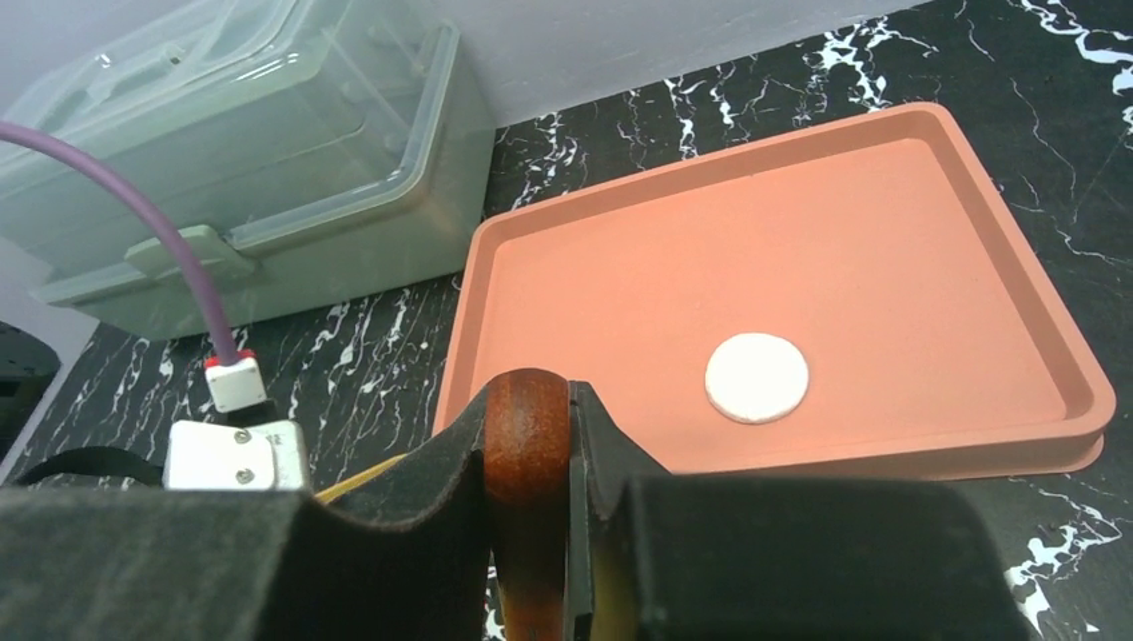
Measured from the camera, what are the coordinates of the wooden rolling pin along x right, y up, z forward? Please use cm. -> -0.6, -1.1, 9.7
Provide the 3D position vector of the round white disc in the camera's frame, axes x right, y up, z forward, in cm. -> 10.6, -2.9, 32.5
